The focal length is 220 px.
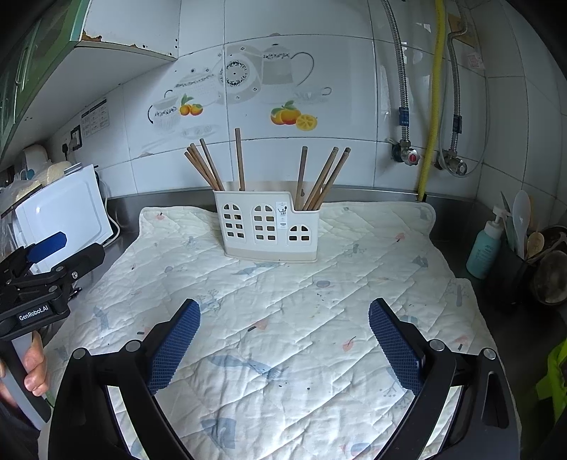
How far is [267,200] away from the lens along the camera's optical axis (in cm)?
36.2

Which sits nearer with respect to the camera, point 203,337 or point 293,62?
point 203,337

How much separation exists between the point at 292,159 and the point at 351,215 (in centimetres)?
18.0

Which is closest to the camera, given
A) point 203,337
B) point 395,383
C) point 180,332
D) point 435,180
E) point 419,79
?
point 180,332

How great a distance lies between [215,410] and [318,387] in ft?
0.40

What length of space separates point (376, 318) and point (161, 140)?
0.59 meters

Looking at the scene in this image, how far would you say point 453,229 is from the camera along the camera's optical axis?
44.8 centimetres

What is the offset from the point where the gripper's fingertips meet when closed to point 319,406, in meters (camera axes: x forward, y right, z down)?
(0.054, 0.039, 0.144)

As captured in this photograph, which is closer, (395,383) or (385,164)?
(395,383)

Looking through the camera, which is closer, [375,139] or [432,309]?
[432,309]

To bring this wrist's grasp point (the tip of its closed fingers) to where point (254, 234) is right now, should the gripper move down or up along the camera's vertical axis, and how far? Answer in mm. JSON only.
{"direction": "up", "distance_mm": 49}

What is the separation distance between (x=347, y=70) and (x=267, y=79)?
0.17 meters

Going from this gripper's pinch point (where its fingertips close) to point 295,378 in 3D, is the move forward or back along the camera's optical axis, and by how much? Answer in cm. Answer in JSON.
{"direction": "forward", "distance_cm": 8.8}

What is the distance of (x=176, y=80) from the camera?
0.38 metres

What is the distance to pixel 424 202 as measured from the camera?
435mm

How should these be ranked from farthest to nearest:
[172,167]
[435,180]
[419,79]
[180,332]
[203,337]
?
[172,167] > [435,180] > [419,79] > [203,337] > [180,332]

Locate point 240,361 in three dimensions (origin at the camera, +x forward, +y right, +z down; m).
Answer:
(0.240, -0.054, 0.151)

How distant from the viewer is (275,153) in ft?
1.50

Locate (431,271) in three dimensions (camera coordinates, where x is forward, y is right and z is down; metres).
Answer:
(0.357, 0.293, 0.062)

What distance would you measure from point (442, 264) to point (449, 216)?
15.6cm

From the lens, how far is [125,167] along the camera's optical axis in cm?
50.7

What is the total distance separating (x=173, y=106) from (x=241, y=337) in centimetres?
52.7

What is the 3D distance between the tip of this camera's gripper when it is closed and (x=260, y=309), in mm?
203

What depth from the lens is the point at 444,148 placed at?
1.199ft

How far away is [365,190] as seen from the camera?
1.476 feet

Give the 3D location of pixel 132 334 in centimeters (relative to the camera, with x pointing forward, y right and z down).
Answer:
(25.8, -23.6, 14.7)

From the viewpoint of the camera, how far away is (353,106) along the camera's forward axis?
1.243 ft
